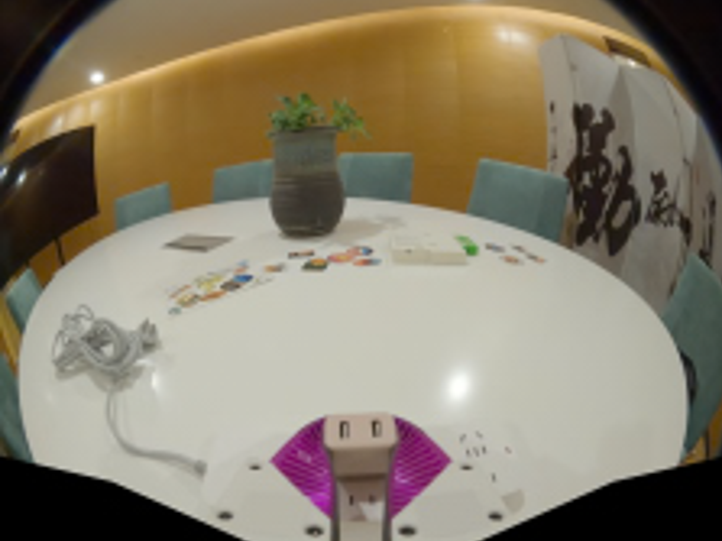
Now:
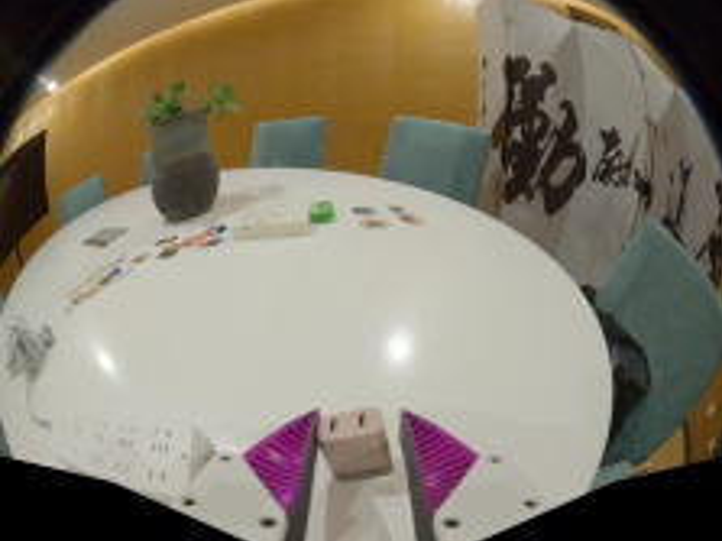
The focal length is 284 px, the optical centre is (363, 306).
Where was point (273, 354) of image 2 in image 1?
[506, 363]
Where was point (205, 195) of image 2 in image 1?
[335, 215]
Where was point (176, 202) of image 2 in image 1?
[305, 217]
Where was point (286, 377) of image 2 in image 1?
[526, 380]
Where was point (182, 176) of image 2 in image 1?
[316, 191]
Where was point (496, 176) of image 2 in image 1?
[569, 220]
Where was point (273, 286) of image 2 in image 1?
[467, 307]
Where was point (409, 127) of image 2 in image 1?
[495, 170]
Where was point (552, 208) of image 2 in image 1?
[614, 249]
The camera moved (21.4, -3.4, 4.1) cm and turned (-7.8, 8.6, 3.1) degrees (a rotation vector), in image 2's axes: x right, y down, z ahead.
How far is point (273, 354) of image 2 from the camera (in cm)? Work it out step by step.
Same point in image 1: (506, 363)
Lens distortion: too large to triangulate
Depth ≈ 28.0 cm
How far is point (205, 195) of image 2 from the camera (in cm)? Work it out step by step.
Same point in image 1: (335, 215)
Lens distortion: too large to triangulate
Depth ≈ 59.7 cm
